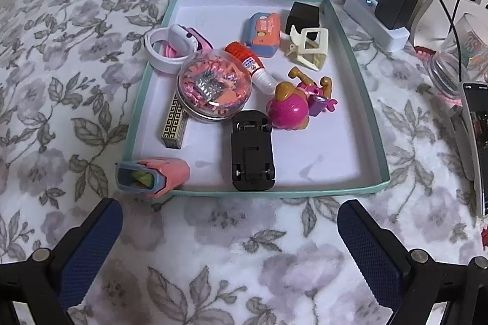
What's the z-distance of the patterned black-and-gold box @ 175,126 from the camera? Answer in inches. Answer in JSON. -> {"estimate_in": 9.1}
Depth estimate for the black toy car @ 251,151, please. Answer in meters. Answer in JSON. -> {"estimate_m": 0.208}
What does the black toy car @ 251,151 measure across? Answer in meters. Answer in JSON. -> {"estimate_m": 0.034}
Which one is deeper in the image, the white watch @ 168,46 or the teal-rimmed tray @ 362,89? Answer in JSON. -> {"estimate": "white watch"}
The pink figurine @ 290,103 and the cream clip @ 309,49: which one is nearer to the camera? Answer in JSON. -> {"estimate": "pink figurine"}
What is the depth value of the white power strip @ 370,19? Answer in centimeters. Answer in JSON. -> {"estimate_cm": 32.0}
